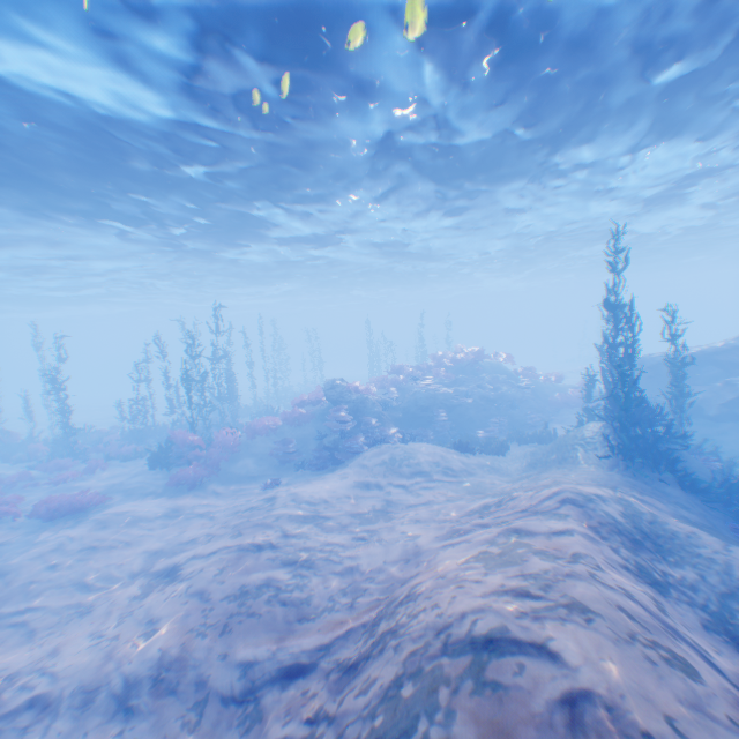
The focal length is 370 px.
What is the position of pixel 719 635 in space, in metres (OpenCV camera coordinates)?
(4.78, 3.63, 5.04)

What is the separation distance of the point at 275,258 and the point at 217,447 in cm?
1759

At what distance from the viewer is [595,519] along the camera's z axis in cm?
656

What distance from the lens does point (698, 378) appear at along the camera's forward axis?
1995cm

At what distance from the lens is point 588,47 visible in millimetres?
9242

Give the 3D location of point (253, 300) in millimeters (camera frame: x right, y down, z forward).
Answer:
(-18127, -10732, 57719)

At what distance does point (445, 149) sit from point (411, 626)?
15.0 m

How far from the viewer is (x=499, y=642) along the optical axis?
10.6 ft

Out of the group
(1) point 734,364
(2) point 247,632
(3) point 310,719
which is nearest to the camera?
(3) point 310,719

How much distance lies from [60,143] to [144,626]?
14.1m

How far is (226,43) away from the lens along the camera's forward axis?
831 cm

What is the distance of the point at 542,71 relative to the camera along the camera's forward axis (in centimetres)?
997

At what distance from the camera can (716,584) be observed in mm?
5781

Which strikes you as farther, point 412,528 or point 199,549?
point 199,549

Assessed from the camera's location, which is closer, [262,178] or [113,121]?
[113,121]

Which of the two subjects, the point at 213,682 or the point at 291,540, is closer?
the point at 213,682

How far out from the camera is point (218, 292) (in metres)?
46.5

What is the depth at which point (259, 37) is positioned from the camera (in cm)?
822

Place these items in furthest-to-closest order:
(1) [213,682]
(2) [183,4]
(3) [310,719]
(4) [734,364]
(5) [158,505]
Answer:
(4) [734,364]
(5) [158,505]
(2) [183,4]
(1) [213,682]
(3) [310,719]

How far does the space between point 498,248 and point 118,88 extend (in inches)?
1142

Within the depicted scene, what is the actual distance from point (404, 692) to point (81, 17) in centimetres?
1239

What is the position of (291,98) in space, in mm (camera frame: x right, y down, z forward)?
(-2187, -7597, 10367)

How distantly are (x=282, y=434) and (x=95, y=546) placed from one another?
8996 mm
